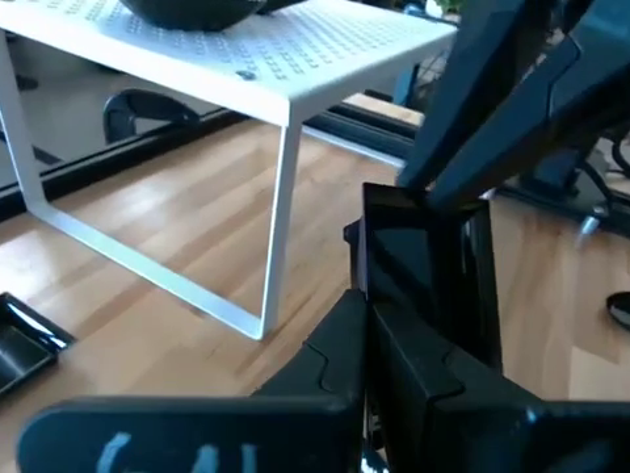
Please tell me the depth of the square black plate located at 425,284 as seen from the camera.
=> 12.2 centimetres or so.
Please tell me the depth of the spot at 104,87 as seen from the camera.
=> 297.0 centimetres or so.
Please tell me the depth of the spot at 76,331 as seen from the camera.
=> 25.8 centimetres or so.
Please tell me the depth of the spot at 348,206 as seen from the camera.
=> 41.2 centimetres or so.
